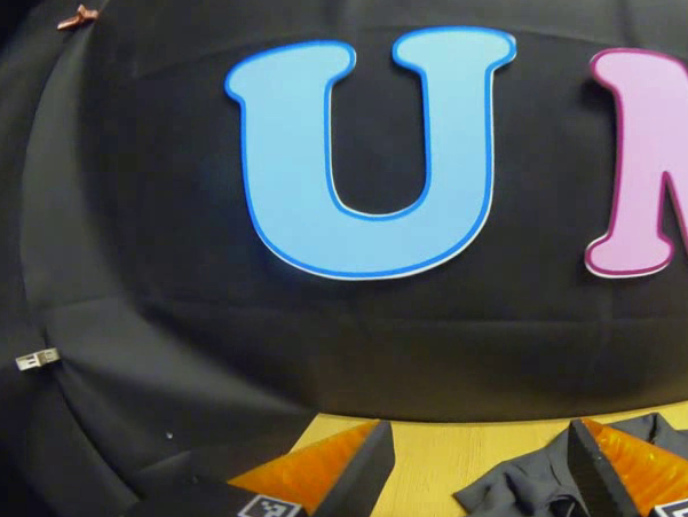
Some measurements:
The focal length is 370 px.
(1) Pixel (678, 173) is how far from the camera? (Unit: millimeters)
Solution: 261mm
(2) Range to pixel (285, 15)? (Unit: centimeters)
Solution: 37.3cm
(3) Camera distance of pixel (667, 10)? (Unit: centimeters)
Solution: 20.7cm
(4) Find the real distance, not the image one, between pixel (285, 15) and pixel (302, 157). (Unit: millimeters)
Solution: 224mm
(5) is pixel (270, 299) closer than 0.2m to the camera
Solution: no
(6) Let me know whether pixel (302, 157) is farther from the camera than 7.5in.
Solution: yes
